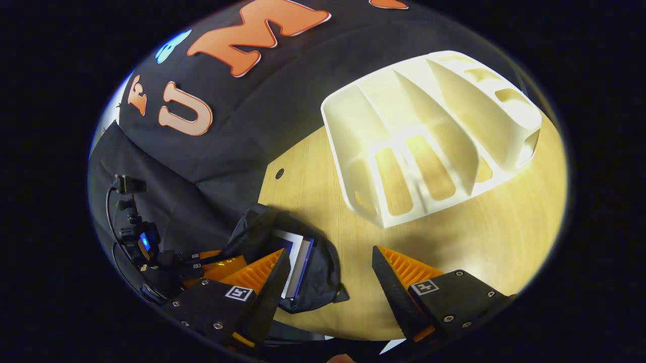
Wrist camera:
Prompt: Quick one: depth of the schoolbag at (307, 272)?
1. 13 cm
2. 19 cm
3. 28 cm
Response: 3. 28 cm

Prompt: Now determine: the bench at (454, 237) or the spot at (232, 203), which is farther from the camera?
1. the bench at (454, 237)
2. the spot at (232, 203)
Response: 2. the spot at (232, 203)

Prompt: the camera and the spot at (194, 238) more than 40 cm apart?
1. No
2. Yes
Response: 2. Yes

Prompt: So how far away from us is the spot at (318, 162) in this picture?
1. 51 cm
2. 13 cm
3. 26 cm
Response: 1. 51 cm

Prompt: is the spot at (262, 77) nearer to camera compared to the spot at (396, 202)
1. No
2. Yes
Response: 1. No

